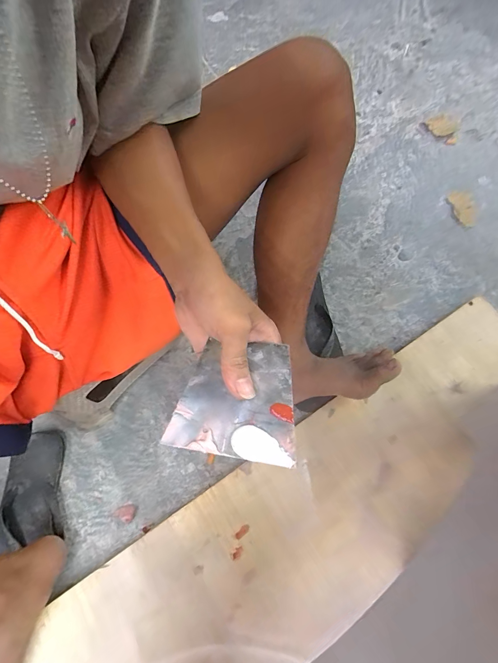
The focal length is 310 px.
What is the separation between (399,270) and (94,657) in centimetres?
82.0

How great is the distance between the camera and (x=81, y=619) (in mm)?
460

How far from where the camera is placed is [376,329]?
61.1 cm

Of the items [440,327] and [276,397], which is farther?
[440,327]

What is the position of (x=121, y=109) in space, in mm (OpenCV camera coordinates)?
(-113, -198, 279)

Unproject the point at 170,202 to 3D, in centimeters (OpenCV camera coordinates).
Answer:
(-7.7, -12.6, 30.8)

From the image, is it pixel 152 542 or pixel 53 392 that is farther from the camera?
pixel 152 542

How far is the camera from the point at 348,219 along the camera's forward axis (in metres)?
0.699

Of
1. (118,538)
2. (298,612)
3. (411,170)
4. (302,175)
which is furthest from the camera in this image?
(411,170)

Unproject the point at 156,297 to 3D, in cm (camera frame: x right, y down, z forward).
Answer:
(-12.1, -4.4, 41.3)

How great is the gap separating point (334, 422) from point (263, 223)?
0.338 m

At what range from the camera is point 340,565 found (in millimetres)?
462

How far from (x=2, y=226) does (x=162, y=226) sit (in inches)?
5.73

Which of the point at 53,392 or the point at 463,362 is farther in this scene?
the point at 463,362

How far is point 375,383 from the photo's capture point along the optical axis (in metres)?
0.471

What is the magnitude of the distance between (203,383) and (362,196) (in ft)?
2.084

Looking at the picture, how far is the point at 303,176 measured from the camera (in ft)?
1.314

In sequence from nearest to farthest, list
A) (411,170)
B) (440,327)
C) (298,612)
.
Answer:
(298,612) → (440,327) → (411,170)

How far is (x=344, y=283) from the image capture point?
0.650 m

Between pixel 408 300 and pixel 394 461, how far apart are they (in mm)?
319

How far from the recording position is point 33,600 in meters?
0.441

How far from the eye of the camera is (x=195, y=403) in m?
0.265

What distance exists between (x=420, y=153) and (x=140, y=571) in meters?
1.012
